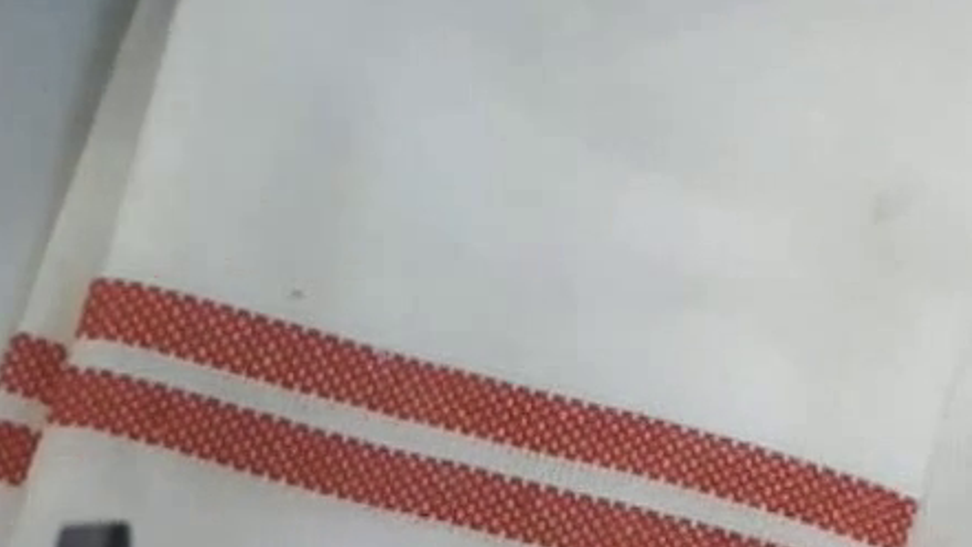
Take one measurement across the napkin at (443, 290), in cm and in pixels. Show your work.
Actual size ≈ 13.6 cm
Edges: (125, 181), (934, 458)
Apparent size = √((934 − 125)² + (458 − 181)²) = 855 px
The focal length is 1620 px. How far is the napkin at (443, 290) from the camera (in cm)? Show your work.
Depth = focal length × actual size ÷ apparent size = 1620 × 13.6 ÷ 855 = 25.8 cm
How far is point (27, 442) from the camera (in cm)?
25.8
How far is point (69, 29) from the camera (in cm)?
25.9
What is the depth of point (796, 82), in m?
0.251
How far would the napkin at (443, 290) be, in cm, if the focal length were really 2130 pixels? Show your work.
Depth = focal length × actual size ÷ apparent size = 2130 × 13.6 ÷ 855 = 33.9 cm
